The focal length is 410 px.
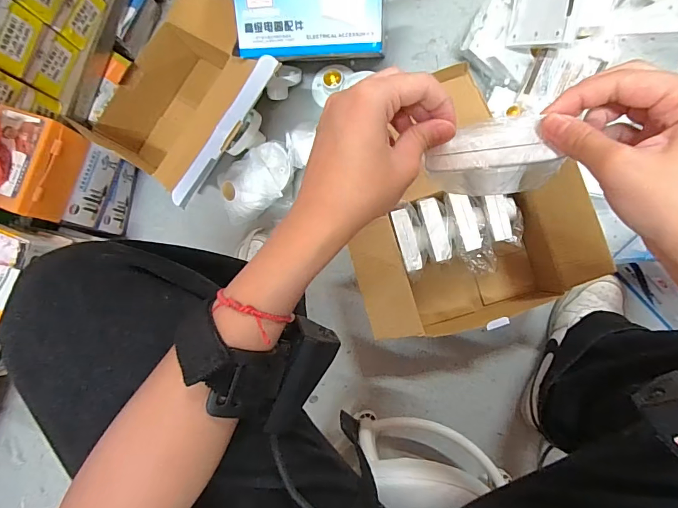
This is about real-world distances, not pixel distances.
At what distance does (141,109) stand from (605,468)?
0.745 m

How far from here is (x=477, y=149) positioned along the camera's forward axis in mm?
249

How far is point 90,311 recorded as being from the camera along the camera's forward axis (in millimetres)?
231

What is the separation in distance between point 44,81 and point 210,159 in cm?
32.6

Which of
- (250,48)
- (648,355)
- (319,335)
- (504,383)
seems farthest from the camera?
(504,383)

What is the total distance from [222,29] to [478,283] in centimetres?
52.5

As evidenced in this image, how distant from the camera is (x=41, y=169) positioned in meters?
0.495

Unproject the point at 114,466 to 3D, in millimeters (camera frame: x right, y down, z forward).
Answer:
(-111, 106, 204)

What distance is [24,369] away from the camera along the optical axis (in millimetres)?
228

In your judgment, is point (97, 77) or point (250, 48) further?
point (97, 77)

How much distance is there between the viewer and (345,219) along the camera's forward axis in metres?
0.209

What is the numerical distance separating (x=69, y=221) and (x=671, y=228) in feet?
2.138

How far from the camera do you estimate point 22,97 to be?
0.548 meters

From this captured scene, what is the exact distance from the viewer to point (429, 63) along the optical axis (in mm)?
649

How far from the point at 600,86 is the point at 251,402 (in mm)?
245

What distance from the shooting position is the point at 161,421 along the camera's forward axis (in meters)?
0.206

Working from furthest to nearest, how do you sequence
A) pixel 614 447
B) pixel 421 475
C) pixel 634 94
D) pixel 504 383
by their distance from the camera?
pixel 504 383 > pixel 421 475 > pixel 614 447 > pixel 634 94

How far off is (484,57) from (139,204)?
592 mm

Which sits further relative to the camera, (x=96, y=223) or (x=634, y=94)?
(x=96, y=223)

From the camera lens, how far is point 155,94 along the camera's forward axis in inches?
26.38

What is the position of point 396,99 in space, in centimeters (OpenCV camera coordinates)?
(3.0, -8.1, 21.4)

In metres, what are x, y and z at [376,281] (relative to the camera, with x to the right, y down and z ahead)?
(0.050, 0.037, 0.540)

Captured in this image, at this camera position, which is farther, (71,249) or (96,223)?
(96,223)
